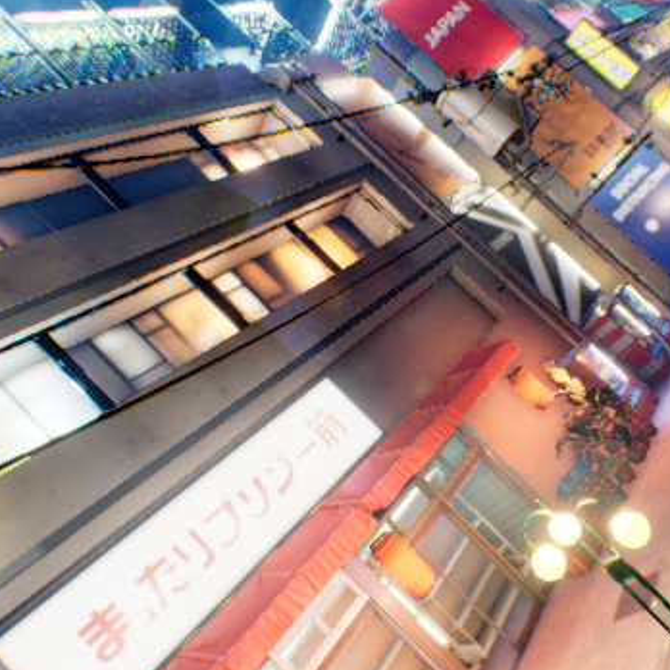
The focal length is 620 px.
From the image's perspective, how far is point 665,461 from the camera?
10.3 metres

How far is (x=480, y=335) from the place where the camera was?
13654 millimetres

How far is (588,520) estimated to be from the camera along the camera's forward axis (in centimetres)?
1023

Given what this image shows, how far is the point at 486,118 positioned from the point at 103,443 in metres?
9.12

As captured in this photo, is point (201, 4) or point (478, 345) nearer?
point (478, 345)

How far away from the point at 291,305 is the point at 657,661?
775 centimetres

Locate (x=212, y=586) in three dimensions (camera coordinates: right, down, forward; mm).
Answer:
(-1540, 3239, 8010)

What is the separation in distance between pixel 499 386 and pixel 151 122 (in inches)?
348

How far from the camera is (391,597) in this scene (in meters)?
8.76

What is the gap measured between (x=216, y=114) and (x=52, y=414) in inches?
305

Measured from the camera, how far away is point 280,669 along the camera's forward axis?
302 inches

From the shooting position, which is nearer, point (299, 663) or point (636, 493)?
point (299, 663)

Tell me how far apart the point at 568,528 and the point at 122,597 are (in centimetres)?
529

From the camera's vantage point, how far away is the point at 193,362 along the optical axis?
971 cm

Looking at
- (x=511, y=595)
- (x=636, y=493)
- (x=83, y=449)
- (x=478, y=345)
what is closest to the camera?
(x=83, y=449)

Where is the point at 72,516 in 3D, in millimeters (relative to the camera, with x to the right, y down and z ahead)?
(-3121, 2194, 7645)

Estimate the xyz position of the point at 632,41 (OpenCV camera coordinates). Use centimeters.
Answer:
(1422, -1395, 2854)

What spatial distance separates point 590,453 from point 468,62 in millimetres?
13477

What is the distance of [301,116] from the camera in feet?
50.7

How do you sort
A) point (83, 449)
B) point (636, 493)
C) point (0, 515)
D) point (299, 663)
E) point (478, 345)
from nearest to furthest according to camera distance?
point (0, 515)
point (83, 449)
point (299, 663)
point (636, 493)
point (478, 345)

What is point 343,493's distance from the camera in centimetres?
899

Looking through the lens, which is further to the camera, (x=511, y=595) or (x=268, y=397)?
(x=511, y=595)

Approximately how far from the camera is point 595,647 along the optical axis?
7.54 m
